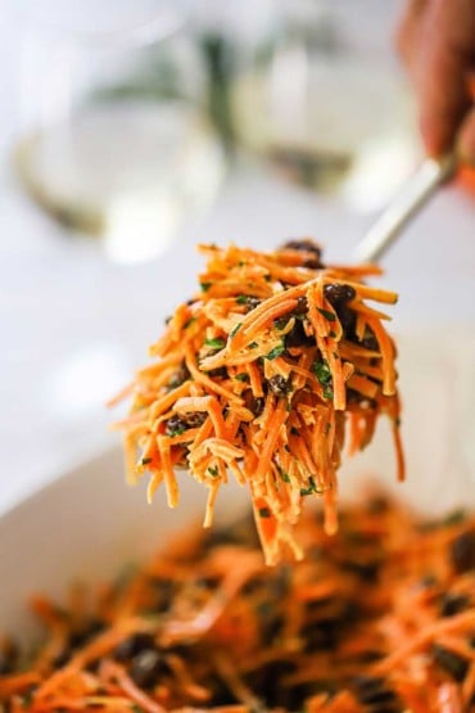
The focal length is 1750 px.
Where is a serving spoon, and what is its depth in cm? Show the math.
Position in the image: (406, 207)
Edges: (358, 261), (452, 152)
Size in pixels = √((452 - 358)² + (261 - 152)²) = 144 px
Real size ≈ 4.8 cm
Depth = focal length · real size / size in pixels = 1750 · 4.8 / 144 = 58.3 cm
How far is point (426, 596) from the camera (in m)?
0.578
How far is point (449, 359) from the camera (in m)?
0.623
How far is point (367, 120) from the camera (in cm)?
77.9
